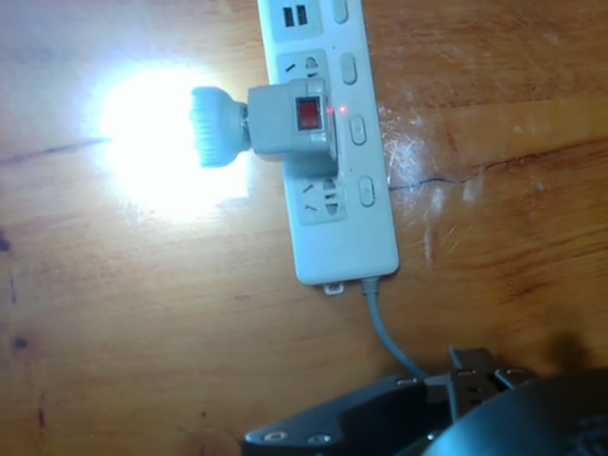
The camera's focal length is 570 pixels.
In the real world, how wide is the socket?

About 3.2 cm, judging by the image.

